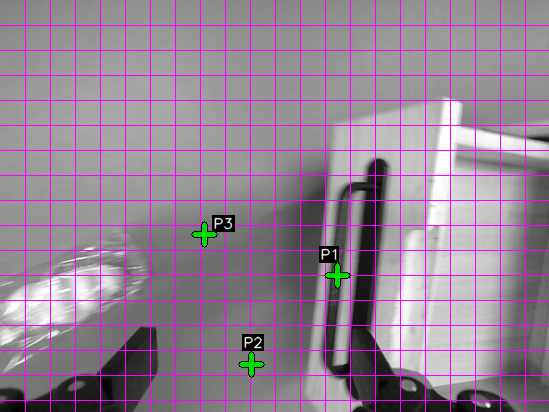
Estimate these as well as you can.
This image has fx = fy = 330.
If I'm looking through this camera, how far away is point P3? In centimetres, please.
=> 47.2 cm.
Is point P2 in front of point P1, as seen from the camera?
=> No.
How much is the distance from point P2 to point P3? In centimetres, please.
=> 22.1 cm.
